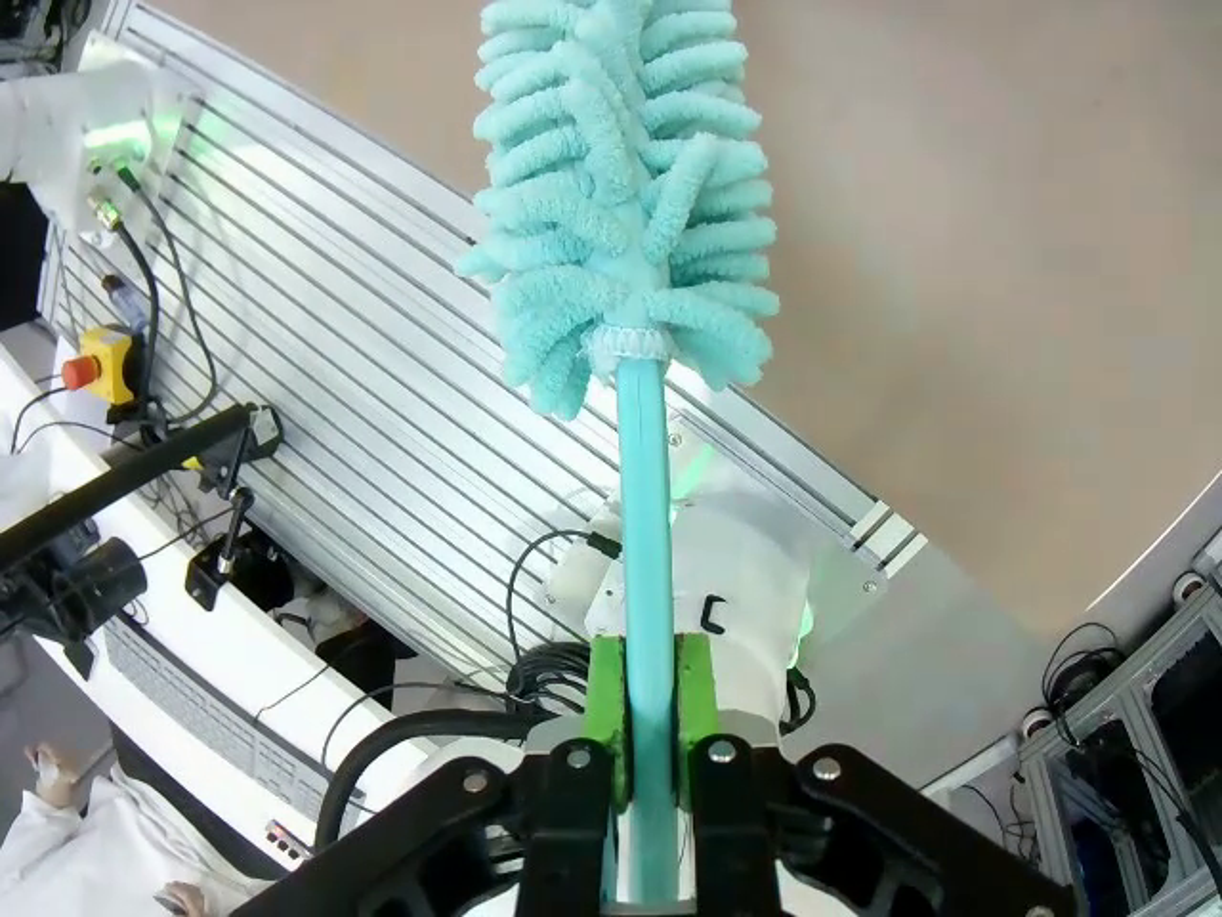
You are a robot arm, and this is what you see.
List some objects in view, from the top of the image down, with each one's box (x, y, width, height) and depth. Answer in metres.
clear plastic bottle: [101, 275, 48, 59]; 0.658 m
gray keyboard: [103, 615, 227, 206]; 0.760 m

